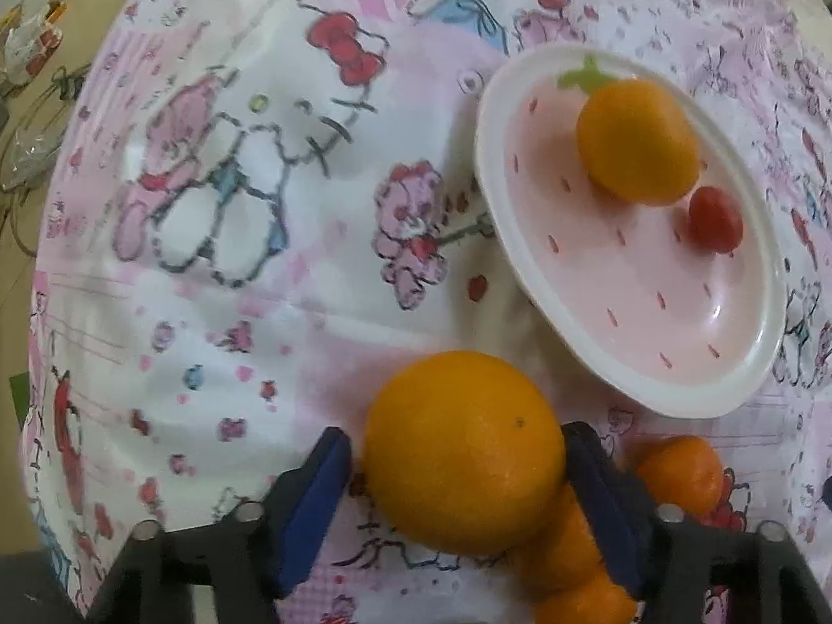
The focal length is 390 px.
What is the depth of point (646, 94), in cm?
12.3
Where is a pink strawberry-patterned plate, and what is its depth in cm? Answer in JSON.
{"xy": [679, 326], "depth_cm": 16.9}
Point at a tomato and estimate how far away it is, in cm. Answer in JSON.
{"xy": [714, 216], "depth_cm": 16.4}
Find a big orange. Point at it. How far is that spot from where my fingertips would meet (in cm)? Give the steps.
Where the fingertips would meet: at (457, 436), depth ≈ 13.1 cm
Big orange: at (464, 455), depth ≈ 9.3 cm
Forward = object depth − fingertip depth = 9.3 − 13.1 = -3.8 cm
Right of the fingertips ≈ 0.2 cm
Down from the fingertips ≈ -0.5 cm
Straight-line distance = √(forward² + right² + down²) = √((-3.8)² + 0.2² + (-0.5)²) = 3.8 cm
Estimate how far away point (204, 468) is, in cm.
10.1
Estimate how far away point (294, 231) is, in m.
0.121
